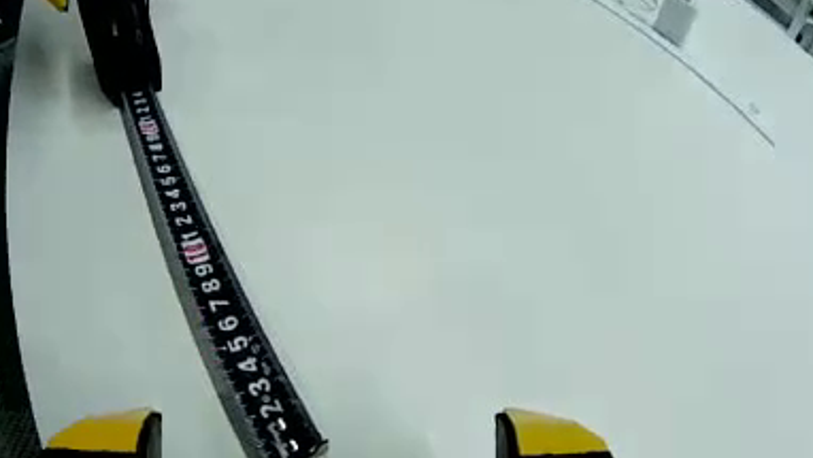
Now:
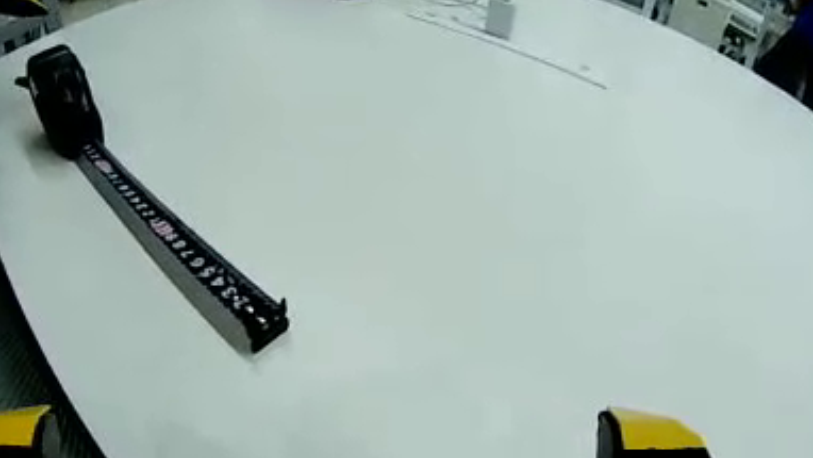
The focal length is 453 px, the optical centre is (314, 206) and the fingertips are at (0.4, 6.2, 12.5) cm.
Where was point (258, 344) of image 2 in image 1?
out of view
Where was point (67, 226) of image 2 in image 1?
[87, 205]
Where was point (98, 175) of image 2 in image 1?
[138, 142]
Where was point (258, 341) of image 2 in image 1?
out of view
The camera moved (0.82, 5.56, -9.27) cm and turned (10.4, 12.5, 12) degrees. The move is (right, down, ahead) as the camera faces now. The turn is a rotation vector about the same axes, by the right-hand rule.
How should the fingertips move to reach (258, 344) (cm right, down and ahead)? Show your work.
In image 1: out of view, so can't triangulate
Depth ≈ 21.6 cm
Right of the camera ≈ -2.8 cm
Down from the camera ≈ 6.9 cm
Offset = (right, down, depth) − fingertips = (-2.8, 6.9, 21.6) − (0.4, 6.2, 12.5) = (-3.2, 0.7, 9.1) cm
Between the fingers? no
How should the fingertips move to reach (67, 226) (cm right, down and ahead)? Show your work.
In image 1: (87, 205)
Lens distortion: large, but it has little effect on this depth
Without the rotation = (87, 205) rotated by (-10.4, -12.5, -12) degrees = (-48, 362)
Shift in y = 362 − 226 = 136 px
Pixels from centre = 362 − 206 = 156 px
Depth = (focal length × move down − pixels from centre × move ahead) / shift = (453 × 5.56 − 156 × (-9.27)) / 136 = (2518.68 − (-1446.12)) / 136 = 3964.8 / 136 = 29.2 cm
Right of the camera ≈ -17.9 cm
Down from the camera ≈ 1.5 cm
Offset = (right, down, depth) − fingertips = (-17.9, 1.5, 29.2) − (0.4, 6.2, 12.5) = (-18.3, -4.7, 16.7) cm
Between the fingers? no
